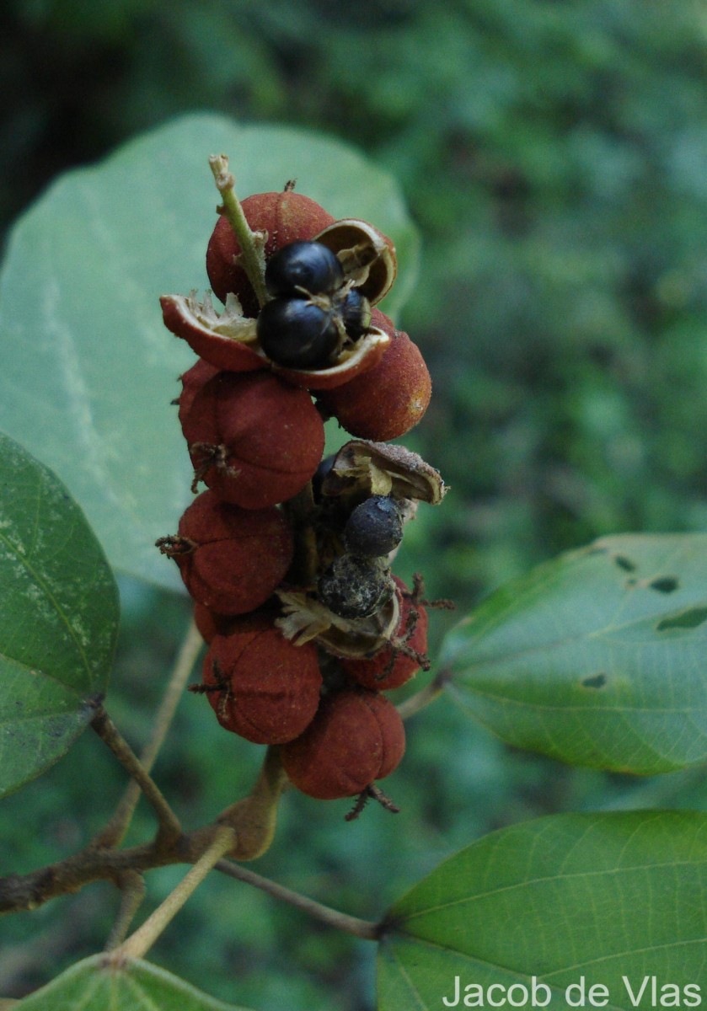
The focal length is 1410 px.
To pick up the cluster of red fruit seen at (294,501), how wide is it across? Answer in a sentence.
The cluster of red fruit seen at (294,501) is roughly 17 mm across.
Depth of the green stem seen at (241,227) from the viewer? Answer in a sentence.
Measured from the camera, the green stem seen at (241,227) is 92 mm away.
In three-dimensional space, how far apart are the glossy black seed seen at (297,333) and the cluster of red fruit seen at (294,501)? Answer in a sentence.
The actual distance between the glossy black seed seen at (297,333) and the cluster of red fruit seen at (294,501) is close to 16 mm.
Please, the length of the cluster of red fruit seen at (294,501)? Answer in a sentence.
Based on the photo, the length of the cluster of red fruit seen at (294,501) is estimated at 43 mm.
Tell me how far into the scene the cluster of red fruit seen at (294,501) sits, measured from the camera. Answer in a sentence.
The cluster of red fruit seen at (294,501) lies at roughly 103 mm from the camera.
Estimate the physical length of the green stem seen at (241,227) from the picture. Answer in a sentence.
The longest measurement of the green stem seen at (241,227) is around 10 mm.
